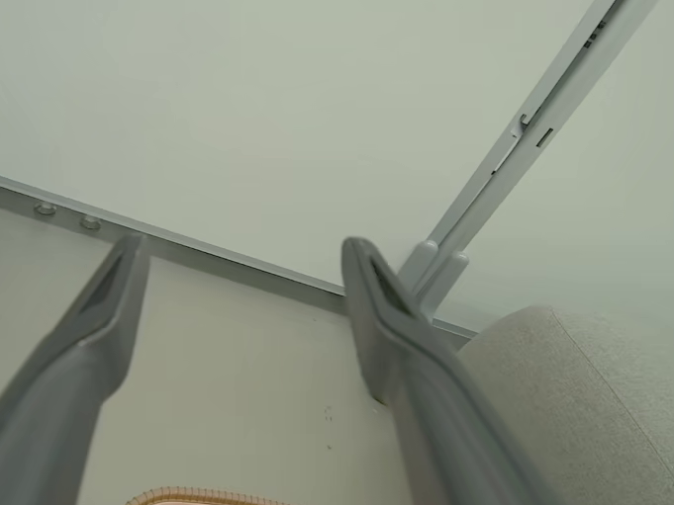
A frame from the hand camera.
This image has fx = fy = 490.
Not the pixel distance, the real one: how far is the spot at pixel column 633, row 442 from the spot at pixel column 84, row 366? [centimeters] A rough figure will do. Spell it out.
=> sixty centimetres
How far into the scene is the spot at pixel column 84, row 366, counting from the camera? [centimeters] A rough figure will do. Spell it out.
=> seven centimetres
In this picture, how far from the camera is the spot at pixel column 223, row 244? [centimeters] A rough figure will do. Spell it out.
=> eighty-six centimetres
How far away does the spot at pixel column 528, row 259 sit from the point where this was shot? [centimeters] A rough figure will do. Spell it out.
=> one hundred centimetres
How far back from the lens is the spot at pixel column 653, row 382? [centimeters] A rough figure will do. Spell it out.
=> sixty-one centimetres
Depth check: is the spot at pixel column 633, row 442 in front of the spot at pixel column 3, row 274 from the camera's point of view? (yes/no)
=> yes
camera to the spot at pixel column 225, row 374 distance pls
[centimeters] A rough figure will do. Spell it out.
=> seventy-five centimetres
